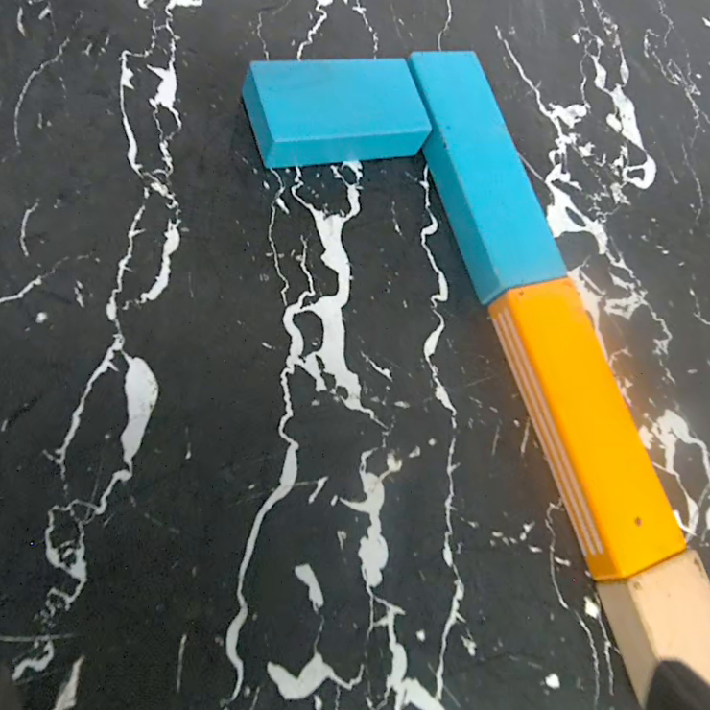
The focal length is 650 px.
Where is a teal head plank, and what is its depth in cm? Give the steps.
Position in the image: (330, 109)
Endpoints: (249, 115), (424, 111)
Apparent size = sqrt((424 - 249)**2 + (115 - 111)**2) = 175 px
Actual size ~ 6.1 cm
Distance = focal length * actual size / apparent size = 650 * 6.1 / 175 = 22.7 cm
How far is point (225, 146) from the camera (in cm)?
21.2
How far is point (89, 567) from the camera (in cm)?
15.5
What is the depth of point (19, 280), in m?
0.175
